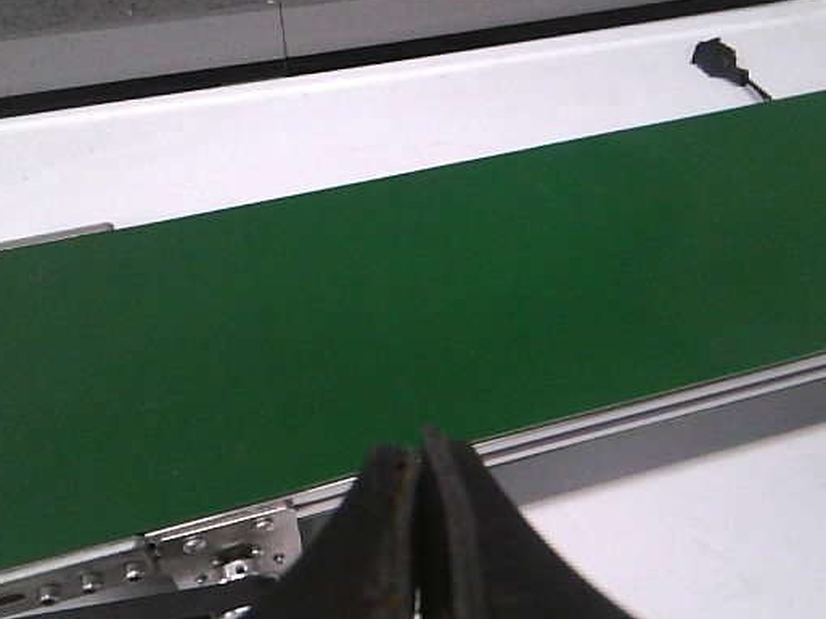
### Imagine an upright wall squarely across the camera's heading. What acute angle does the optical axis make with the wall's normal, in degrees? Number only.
53

